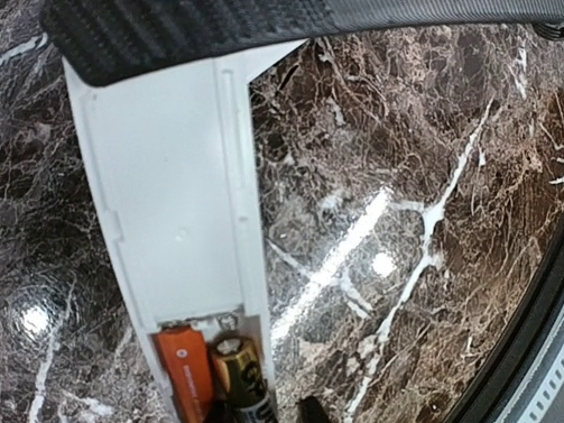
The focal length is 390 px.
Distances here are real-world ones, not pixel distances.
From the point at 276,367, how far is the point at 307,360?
0.017 m

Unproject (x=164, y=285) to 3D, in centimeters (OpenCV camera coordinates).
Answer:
(-2.2, 1.4, 7.0)

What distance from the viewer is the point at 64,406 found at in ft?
0.521

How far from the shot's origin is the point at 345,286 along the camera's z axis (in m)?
0.201

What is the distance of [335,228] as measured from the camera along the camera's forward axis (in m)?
0.199

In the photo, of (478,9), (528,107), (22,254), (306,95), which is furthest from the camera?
(528,107)

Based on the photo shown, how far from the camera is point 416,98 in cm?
21.3

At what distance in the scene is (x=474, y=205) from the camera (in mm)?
227

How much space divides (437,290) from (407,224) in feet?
0.155

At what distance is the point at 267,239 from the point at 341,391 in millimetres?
99

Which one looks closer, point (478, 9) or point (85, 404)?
point (478, 9)

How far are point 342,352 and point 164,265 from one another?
0.160 m

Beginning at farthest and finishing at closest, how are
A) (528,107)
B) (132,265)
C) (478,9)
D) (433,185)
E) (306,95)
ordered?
(528,107), (433,185), (306,95), (132,265), (478,9)

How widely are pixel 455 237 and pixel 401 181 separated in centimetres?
5.3

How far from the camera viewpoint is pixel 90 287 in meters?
0.164

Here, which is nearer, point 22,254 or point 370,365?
point 22,254

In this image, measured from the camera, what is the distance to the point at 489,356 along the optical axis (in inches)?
9.39

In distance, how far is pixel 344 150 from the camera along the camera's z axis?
0.655 feet

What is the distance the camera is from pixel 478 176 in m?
0.228

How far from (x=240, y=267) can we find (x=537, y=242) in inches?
10.60

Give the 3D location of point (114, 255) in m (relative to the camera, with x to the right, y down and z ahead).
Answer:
(-0.030, 0.008, 0.065)

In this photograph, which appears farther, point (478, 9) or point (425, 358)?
point (425, 358)

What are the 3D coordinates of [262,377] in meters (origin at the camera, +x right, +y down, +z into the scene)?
(-0.004, 0.039, 0.084)
